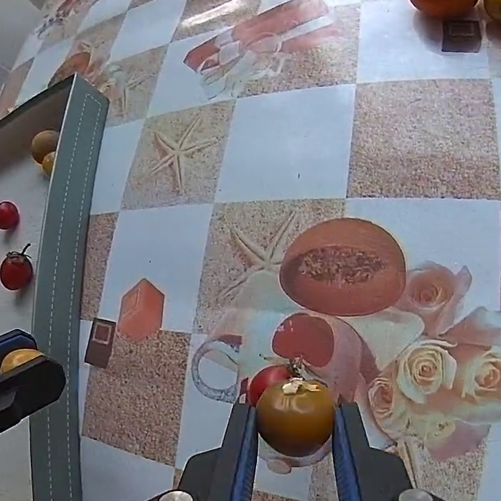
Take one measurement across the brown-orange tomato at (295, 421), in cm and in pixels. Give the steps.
Actual size ≈ 2.2 cm
Edge pixels: (295, 377), (295, 457)
Size in the image = 457 - 377 = 80 px
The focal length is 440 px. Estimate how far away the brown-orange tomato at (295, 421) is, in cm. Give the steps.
Distance from the camera = focal length * actual size / size in the image = 440 * 2.2 / 80 = 12.1 cm
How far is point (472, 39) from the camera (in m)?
0.176
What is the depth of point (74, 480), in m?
0.206
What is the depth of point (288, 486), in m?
0.170
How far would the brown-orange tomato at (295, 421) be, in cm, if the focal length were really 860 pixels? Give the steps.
Distance from the camera = focal length * actual size / size in the image = 860 * 2.2 / 80 = 23.7 cm
